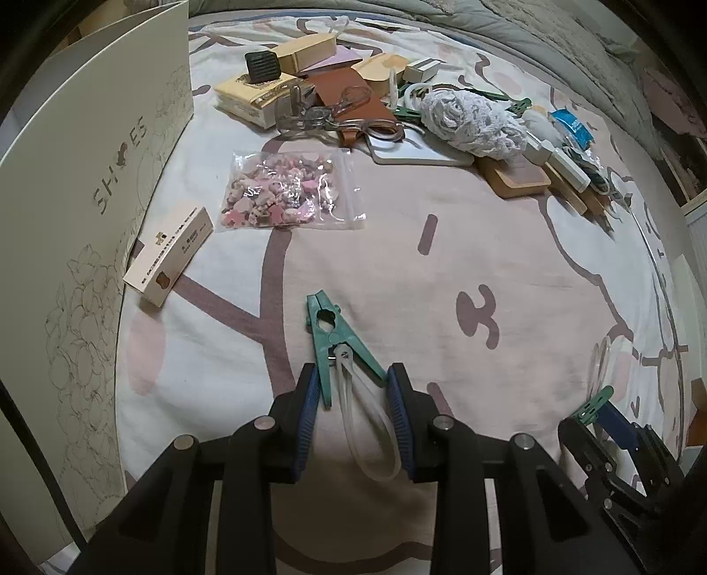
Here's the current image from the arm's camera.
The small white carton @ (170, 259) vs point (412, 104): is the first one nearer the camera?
yes
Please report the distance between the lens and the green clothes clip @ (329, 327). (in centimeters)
12.9 centimeters
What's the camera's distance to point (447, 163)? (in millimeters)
173 millimeters
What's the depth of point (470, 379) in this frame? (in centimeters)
12.7 centimeters
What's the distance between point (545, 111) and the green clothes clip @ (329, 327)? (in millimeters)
406 millimeters
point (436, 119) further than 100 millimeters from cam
yes
